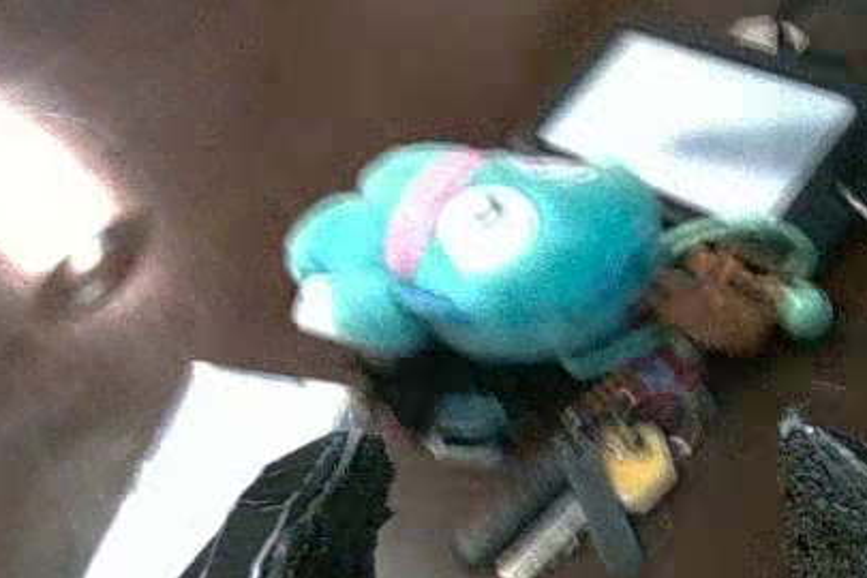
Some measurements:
Operator: I want to know how far the teal plush is from the camera. A rough figure will do. Write numbers in words.
Robot: twenty-two centimetres
Operator: What's the teal plush's width? A rough figure will do. Write numbers in words.
Robot: six centimetres
